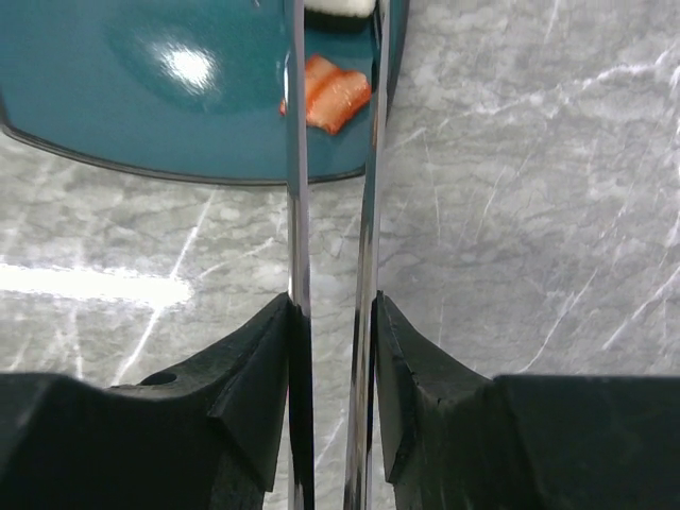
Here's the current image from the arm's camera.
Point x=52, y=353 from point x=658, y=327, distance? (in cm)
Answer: 38.3 cm
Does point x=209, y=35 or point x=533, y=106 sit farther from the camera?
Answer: Point x=533, y=106
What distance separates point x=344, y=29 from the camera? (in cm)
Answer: 20.1 cm
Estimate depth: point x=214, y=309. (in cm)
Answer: 23.2 cm
